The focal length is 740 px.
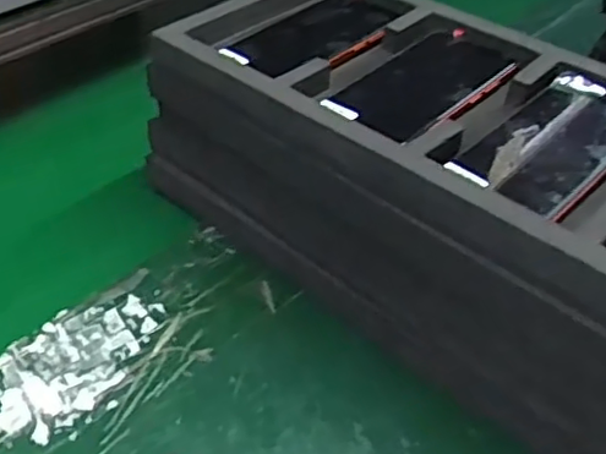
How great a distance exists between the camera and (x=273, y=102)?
527 millimetres

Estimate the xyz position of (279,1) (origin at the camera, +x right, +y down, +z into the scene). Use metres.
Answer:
(-0.021, -0.209, 0.680)

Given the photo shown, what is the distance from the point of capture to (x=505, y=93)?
587mm

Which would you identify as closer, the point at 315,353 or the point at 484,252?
the point at 484,252

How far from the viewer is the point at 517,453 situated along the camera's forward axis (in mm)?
498

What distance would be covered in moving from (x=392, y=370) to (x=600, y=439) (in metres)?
0.145

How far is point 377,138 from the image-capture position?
1.653ft

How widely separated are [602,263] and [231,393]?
25.3 centimetres

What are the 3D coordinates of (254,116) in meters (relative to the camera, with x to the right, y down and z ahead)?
(-0.037, -0.083, 0.553)

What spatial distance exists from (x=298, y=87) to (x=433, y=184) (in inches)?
5.53

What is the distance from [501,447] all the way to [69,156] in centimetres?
69.6

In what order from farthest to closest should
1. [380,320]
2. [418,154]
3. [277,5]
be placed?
[277,5] > [380,320] > [418,154]

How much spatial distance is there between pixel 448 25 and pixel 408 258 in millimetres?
258

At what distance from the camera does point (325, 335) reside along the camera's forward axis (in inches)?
22.34

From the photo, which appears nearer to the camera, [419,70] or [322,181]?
[322,181]

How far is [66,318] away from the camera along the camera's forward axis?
0.562 metres

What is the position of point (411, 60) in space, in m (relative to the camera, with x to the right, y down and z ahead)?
(0.089, -0.138, 0.617)

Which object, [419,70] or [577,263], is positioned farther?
[419,70]

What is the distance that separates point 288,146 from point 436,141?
0.349ft

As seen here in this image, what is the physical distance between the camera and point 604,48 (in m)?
0.881

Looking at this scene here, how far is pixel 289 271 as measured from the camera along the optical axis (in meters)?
0.602

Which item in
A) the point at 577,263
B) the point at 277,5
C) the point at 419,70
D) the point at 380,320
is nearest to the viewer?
the point at 577,263

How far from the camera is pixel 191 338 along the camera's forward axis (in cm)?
56.0
